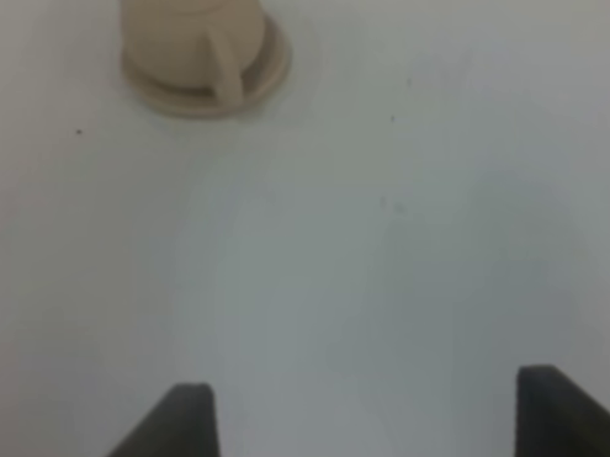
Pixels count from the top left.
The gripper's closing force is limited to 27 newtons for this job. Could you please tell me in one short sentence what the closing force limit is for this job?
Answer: The closing force limit is 27 newtons.
Looking at this photo, what's the depth of the surface at (414,372)?
Answer: 37.6 cm
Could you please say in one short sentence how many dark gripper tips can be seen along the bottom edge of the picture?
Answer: There are two dark gripper tips.
what depth is the point at (191,11) at
Answer: 44.0 cm
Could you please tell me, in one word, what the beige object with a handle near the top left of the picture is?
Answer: Cup
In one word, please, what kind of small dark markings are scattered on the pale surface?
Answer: Specks
Quick one: depth of the disc at (270,70)?
Answer: 50.1 cm
